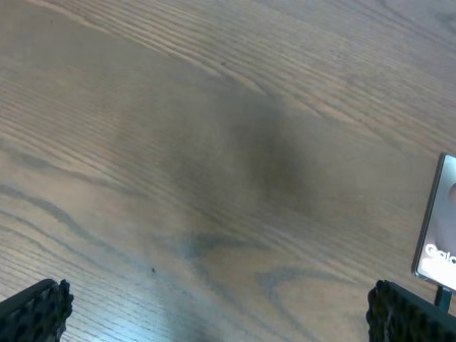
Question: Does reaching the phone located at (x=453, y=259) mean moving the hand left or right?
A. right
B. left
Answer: A

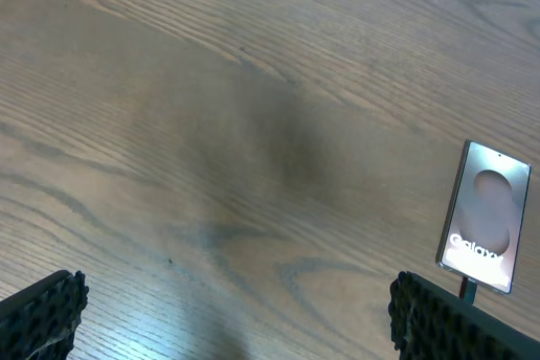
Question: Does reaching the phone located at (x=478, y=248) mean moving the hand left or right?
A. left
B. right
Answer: B

